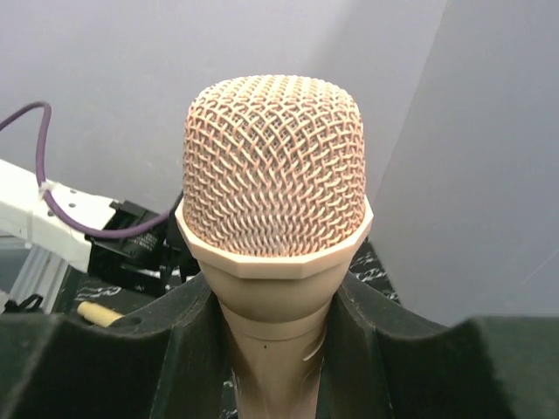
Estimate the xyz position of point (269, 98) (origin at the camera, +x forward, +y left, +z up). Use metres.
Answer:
(0.071, 0.002, 0.024)

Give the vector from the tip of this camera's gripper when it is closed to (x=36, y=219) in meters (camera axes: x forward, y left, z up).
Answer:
(0.163, 0.223, 0.014)

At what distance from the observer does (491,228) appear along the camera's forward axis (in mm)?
548

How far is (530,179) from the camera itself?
481 mm

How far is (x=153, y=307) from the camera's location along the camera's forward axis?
0.278ft

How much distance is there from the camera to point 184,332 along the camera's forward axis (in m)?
0.07

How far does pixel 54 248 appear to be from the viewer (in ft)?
1.07

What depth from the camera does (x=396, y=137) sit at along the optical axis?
0.80 metres

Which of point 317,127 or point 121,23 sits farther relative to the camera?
point 121,23

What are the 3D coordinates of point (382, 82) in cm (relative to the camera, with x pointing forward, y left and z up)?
(70.0, -21.0, 26.8)

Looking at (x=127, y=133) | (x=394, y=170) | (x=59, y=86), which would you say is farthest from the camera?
(x=394, y=170)

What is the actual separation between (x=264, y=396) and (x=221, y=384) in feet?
0.05

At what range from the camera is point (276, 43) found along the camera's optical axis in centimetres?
61.8

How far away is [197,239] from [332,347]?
0.06 metres

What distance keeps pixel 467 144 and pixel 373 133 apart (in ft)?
0.74

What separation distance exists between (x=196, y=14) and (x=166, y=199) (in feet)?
1.31

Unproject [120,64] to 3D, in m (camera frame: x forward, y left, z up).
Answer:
(0.598, 0.282, 0.262)

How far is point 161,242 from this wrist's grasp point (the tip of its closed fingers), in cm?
21.9

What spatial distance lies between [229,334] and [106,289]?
720 mm

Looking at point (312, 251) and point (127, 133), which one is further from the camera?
point (127, 133)

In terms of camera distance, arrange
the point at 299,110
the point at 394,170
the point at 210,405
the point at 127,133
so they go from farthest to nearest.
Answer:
the point at 394,170, the point at 127,133, the point at 210,405, the point at 299,110

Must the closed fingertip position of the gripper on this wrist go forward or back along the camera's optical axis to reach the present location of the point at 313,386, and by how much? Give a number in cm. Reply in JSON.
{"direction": "back", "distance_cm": 3.2}

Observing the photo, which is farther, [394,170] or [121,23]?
[394,170]

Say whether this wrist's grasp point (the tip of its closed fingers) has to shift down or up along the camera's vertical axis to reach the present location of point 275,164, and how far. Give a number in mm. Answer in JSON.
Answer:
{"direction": "up", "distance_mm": 30}

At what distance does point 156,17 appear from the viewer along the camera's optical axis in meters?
0.56

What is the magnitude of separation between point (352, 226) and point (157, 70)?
2.099 ft

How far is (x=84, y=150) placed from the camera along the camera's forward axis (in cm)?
68.9
